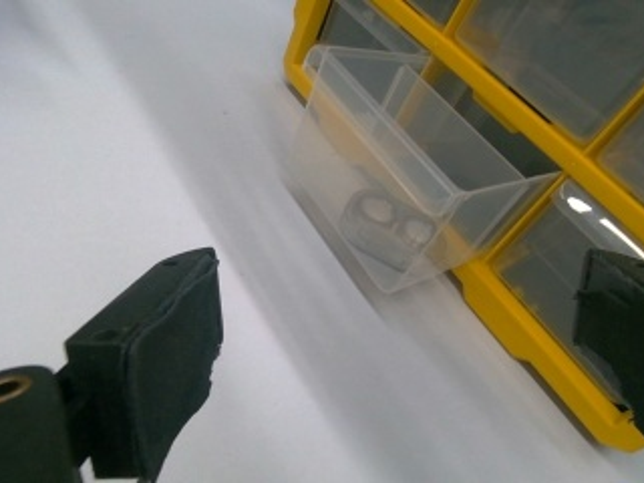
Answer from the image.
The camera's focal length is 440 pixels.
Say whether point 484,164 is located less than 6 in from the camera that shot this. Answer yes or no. no
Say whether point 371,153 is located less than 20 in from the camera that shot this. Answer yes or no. yes
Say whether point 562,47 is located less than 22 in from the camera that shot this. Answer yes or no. yes
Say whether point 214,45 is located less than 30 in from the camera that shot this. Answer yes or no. yes
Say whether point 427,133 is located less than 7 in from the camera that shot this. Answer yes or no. no
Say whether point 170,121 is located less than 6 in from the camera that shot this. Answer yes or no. no
